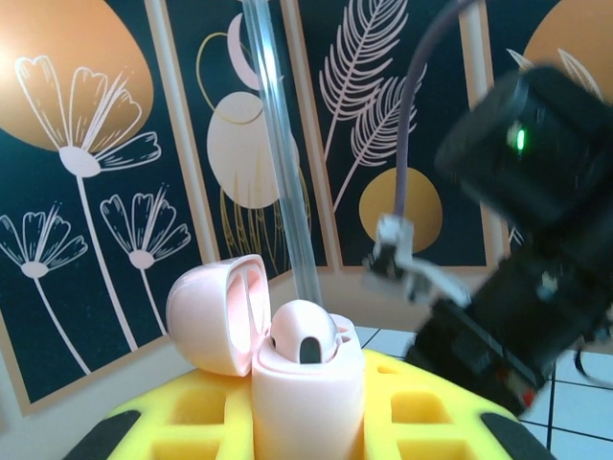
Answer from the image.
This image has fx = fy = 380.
Find out if the open pale pink charging case at pixel (308, 397) is farther than 4 cm from the camera
Format: JSON -> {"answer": true}
Measure how far the open pale pink charging case at pixel (308, 397) and the point at (320, 30) are from each other. I need it in centimeters. Format: JSON -> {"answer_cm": 84}
Is the point at (34, 207) nearer the camera than the point at (225, 419) is? Format: JSON -> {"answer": false}
i need the depth for the point at (67, 419)
I need it in centimeters. Format: JSON -> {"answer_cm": 51}
